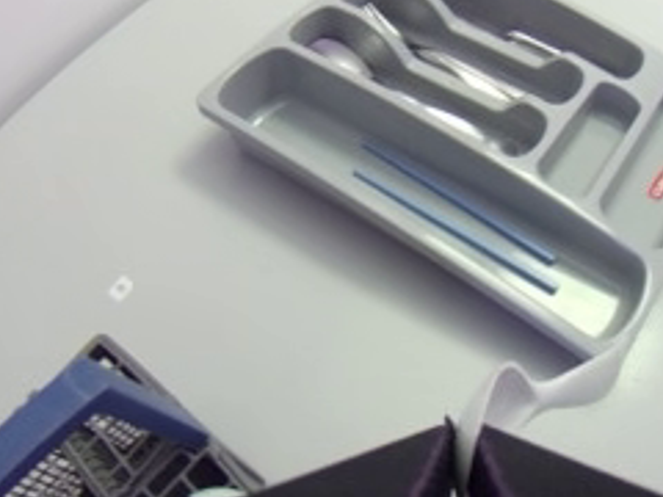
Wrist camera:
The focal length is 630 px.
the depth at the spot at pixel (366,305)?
16.8 in
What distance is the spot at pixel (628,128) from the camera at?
18.1 in
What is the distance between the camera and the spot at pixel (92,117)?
21.9 in
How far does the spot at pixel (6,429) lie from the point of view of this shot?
7.2 in
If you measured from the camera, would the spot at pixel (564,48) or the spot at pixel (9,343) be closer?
The spot at pixel (9,343)
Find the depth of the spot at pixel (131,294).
17.9 in
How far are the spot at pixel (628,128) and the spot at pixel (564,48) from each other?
4.4 in
